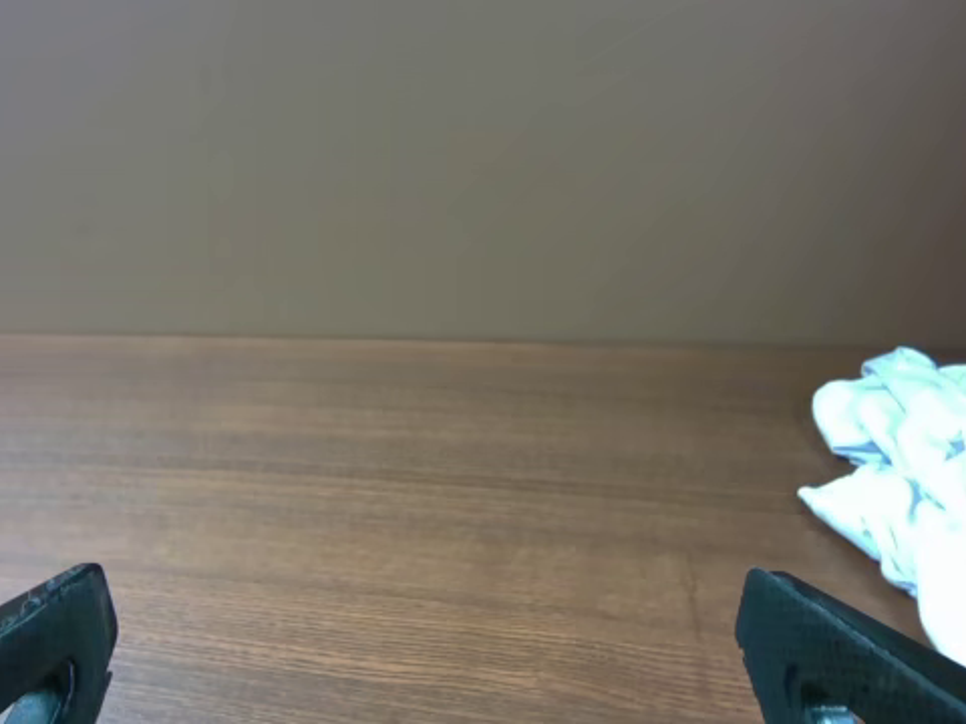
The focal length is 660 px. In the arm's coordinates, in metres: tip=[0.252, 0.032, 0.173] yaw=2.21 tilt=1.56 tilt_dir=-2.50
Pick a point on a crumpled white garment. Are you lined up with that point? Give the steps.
Crumpled white garment: at (958, 503)
Spot straight below the gripper: below the picture
Offset right in the picture ~ 0.203 m
Offset up in the picture ~ 0.139 m
Picture right, in the arm's axes = (cos(yaw), sin(yaw)) = (cos(2.21), sin(2.21)) = (-0.597, 0.803)
Picture up, in the arm's axes = (-sin(yaw), cos(yaw)) = (-0.803, -0.597)
Move = offset right * picture right + offset up * picture up = 0.203 * (-0.597, 0.803) + 0.139 * (-0.803, -0.597) = (-0.233, 0.080) m
Target = tip + move = (0.252, 0.032) + (-0.233, 0.080) = (0.019, 0.112) m
Length of the move = sqrt((-0.233)**2 + 0.080**2) = 0.246 m
Lined up (within 0.02 m)? 0.246 >= 0.02, so no
